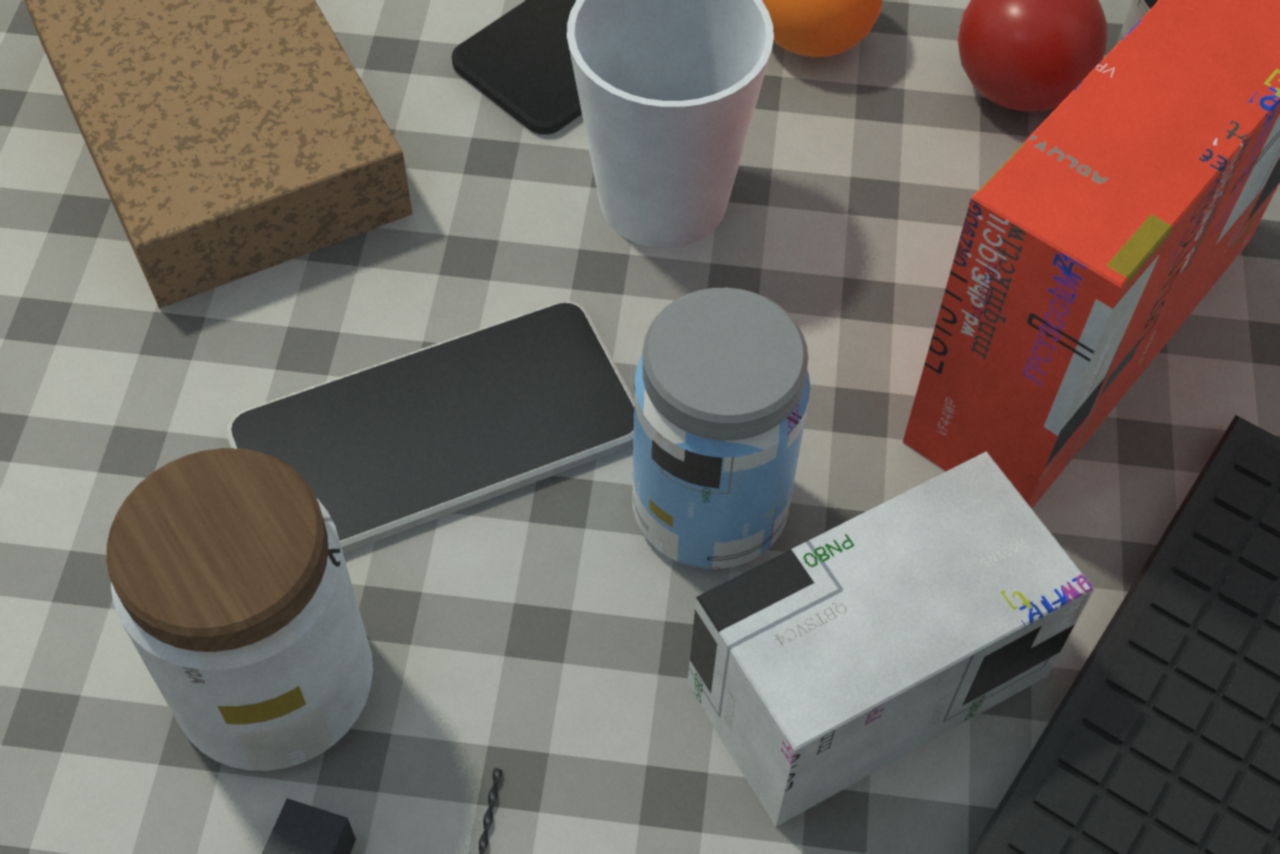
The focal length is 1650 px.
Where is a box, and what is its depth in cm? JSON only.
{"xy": [882, 635], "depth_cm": 55.2}
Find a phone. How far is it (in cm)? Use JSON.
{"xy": [449, 423], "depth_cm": 67.3}
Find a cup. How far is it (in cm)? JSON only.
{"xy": [667, 144], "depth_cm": 66.4}
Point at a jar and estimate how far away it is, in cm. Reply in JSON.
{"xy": [718, 426], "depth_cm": 56.0}
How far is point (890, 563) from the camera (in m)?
0.567
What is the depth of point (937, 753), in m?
0.609
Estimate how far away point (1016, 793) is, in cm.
58.6
